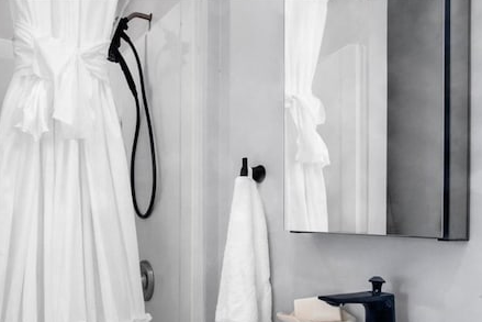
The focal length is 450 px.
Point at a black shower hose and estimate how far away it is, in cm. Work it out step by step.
Pixel: (134, 92)
Opposite edges: (123, 18), (149, 215)
Size in the image = √((149 − 123)² + (215 − 18)²) = 199 px
True size ≈ 59.1 cm
Depth = focal length × true size / size in the image = 450 × 59.1 / 199 = 133.6 cm
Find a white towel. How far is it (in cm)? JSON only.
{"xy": [246, 268], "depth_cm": 106.8}
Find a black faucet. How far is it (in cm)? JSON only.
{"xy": [374, 320], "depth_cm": 79.9}
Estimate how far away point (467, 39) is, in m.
0.76
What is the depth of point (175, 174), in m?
1.38
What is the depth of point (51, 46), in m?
1.03
